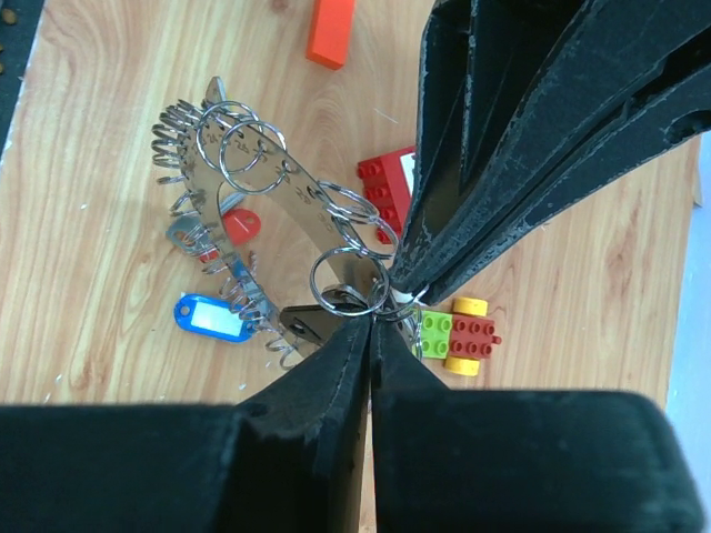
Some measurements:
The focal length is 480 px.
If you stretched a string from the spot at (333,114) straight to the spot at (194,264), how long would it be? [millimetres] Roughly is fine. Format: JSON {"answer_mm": 141}
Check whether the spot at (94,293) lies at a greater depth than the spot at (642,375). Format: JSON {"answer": false}
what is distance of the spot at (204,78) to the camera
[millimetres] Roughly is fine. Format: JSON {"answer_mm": 295}
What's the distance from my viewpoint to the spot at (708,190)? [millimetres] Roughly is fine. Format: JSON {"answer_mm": 610}
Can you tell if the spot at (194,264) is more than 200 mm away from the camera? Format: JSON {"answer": true}
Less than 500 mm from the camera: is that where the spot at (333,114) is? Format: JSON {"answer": true}
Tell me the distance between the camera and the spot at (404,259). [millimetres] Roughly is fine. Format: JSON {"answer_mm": 135}
